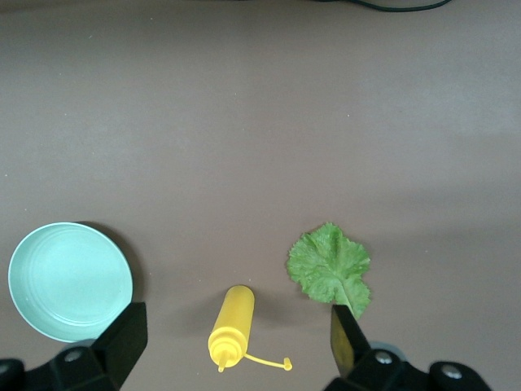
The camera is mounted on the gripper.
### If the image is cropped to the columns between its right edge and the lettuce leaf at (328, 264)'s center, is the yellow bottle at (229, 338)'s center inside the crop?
no

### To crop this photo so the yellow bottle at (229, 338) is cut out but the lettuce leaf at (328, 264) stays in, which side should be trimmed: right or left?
left

